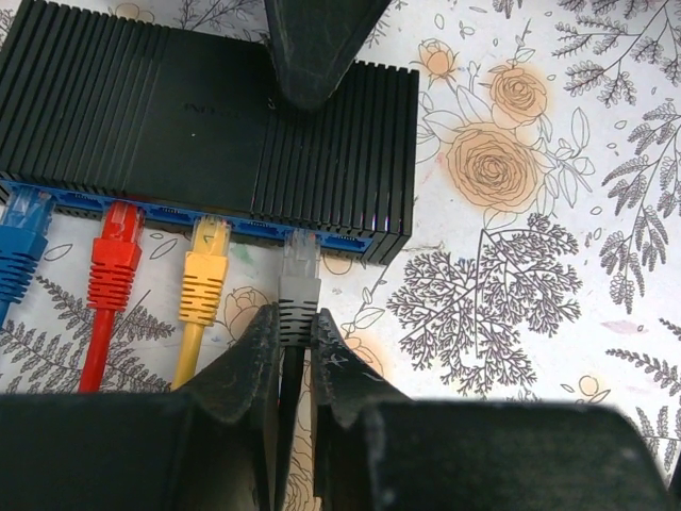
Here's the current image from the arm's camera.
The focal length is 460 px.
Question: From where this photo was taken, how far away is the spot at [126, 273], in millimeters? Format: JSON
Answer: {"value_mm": 135}

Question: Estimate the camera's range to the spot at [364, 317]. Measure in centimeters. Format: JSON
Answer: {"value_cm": 16.4}

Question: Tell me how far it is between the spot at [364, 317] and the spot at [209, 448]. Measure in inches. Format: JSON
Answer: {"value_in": 4.8}

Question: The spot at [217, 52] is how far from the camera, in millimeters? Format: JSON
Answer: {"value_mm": 149}

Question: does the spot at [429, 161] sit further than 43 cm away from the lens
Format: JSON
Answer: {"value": false}

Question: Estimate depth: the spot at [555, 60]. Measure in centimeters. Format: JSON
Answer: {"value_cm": 22.1}

